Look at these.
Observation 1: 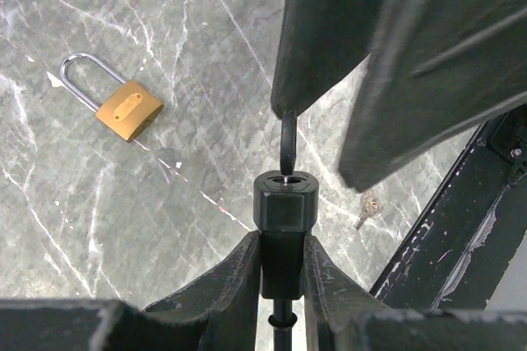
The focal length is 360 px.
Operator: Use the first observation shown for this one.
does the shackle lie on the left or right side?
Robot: left
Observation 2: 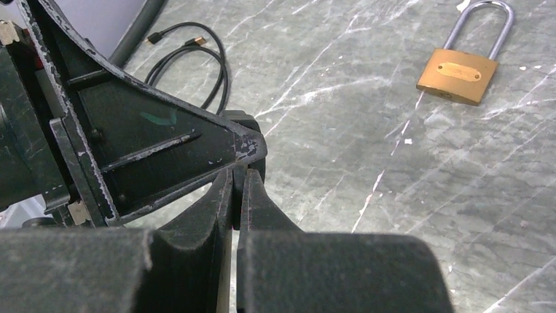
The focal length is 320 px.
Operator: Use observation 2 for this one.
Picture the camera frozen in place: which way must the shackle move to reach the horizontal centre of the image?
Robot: left
